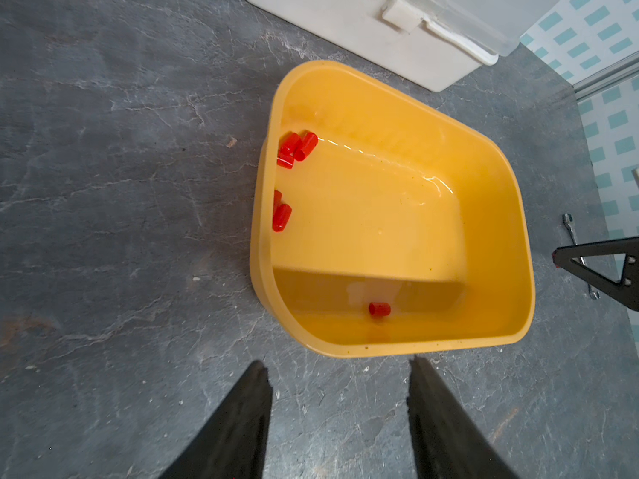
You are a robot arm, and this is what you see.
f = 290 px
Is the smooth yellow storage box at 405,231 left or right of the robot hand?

right

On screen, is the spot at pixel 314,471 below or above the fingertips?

below

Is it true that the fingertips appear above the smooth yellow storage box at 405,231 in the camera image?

no

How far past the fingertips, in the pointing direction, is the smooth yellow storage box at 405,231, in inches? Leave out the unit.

6.7

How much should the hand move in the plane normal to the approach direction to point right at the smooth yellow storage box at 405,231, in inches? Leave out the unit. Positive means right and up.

[2.6, -1.7]

